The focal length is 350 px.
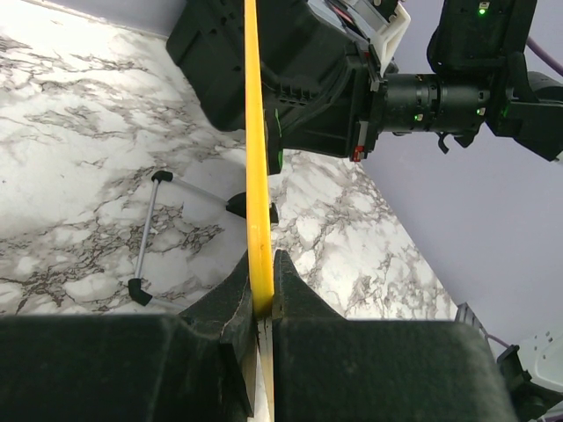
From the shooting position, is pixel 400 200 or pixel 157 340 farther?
pixel 400 200

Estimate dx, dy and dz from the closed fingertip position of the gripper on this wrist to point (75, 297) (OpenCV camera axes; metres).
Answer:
(-0.154, 0.045, 0.113)

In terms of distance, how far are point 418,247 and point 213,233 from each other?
2.068 ft

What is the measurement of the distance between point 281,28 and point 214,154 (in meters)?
0.18

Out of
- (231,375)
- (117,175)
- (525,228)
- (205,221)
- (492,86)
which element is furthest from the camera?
(525,228)

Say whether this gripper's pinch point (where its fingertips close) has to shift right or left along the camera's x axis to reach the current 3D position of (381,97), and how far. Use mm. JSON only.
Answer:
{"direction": "right", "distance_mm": 93}

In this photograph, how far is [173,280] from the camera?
33.0cm

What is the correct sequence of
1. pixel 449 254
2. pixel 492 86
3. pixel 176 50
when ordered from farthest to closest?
pixel 449 254 → pixel 176 50 → pixel 492 86

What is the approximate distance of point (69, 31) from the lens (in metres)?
0.41

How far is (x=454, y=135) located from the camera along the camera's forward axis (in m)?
0.35

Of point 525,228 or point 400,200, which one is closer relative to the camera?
point 525,228

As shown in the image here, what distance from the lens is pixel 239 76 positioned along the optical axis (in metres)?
0.45

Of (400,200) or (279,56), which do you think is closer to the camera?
(279,56)

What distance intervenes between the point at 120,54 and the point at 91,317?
0.51 m

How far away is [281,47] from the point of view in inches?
16.61

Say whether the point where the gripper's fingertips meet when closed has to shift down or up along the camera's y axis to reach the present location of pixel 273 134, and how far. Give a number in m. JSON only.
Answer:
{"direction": "up", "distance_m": 0.105}

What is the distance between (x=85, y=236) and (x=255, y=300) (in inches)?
10.19

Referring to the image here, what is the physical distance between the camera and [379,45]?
0.30 m

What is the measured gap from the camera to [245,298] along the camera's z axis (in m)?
0.09

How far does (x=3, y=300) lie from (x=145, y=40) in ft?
1.38

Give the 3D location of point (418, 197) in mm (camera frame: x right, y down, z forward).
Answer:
(331, -44, 845)

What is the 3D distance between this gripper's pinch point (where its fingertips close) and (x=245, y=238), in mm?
286

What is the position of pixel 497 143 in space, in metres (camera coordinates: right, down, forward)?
(0.461, -0.155, 0.737)

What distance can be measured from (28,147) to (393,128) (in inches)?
13.23

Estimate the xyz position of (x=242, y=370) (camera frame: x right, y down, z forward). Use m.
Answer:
(-0.008, 0.029, 0.065)

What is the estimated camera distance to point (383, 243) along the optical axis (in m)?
0.71

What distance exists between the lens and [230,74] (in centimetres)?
45.3
